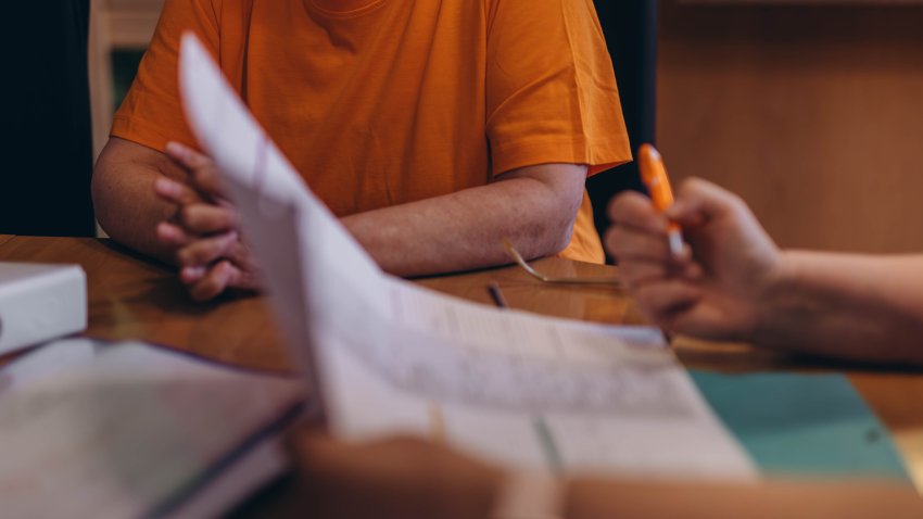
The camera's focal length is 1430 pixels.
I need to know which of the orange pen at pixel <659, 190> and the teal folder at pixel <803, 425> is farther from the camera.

The orange pen.

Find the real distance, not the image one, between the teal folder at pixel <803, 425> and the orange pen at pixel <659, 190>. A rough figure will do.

22 cm.

